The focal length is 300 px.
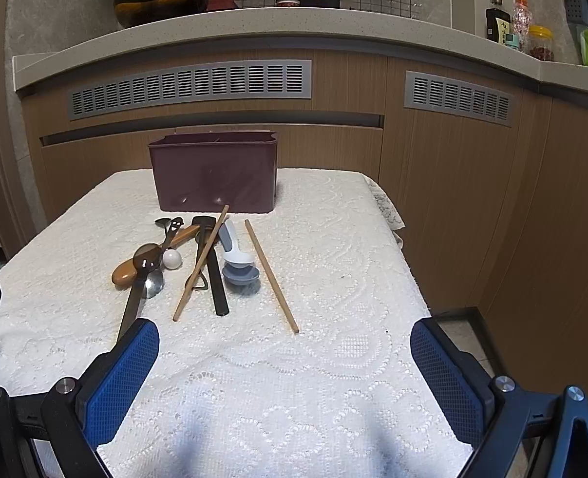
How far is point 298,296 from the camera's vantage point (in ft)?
0.911

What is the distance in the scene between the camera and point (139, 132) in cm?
57.5

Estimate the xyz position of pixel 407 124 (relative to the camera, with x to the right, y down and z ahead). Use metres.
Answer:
(0.238, -0.234, 0.558)

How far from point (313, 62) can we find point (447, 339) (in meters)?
0.558

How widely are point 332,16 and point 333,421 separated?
1.934 ft

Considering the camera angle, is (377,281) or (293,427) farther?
(377,281)

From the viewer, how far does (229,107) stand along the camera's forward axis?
55.2cm

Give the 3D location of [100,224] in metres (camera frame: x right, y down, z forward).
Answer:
(-0.293, -0.021, 0.387)

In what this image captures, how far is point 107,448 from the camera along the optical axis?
13.0cm

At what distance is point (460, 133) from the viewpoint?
558 mm

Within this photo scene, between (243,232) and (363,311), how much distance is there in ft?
0.621

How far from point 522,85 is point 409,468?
766mm

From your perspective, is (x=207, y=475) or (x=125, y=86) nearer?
(x=207, y=475)

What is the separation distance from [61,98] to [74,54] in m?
0.130

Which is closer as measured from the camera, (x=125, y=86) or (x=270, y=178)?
(x=270, y=178)

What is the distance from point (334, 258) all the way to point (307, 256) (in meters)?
0.031

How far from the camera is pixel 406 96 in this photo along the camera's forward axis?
529mm

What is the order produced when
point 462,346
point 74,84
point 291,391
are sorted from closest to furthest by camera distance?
point 291,391, point 74,84, point 462,346

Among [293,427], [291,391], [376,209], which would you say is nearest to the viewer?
[293,427]

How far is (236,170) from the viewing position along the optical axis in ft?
1.284

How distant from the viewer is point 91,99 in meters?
0.526

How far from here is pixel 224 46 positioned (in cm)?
48.7

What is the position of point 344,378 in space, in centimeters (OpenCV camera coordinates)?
(3.7, 10.1, 19.9)
